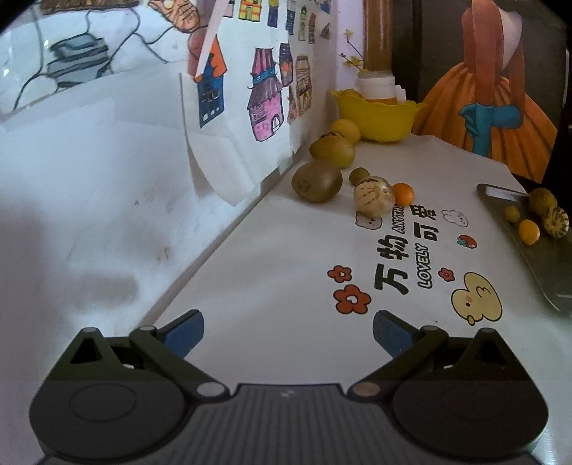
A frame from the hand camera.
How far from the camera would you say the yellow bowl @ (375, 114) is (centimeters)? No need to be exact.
46cm
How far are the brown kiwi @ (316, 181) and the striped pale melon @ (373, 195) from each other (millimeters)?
68mm
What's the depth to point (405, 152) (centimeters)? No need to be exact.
49cm
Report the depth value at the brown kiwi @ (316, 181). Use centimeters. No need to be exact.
30cm
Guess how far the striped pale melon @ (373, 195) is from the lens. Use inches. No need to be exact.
11in
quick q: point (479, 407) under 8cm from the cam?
yes
